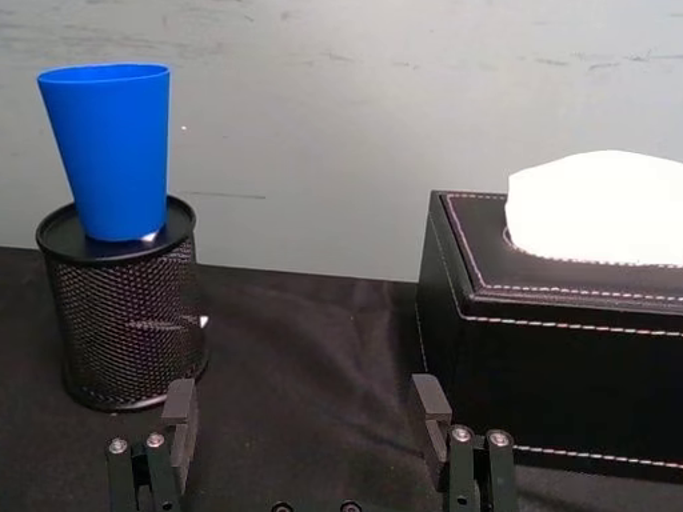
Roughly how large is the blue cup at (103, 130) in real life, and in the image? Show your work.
Actual size ≈ 9.3 cm
Edge pixels: (103, 66), (103, 240)
Size in pixels = 240 - 66 = 174 px
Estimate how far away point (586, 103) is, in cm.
56.7
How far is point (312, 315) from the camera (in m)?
0.367
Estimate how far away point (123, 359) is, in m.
0.272
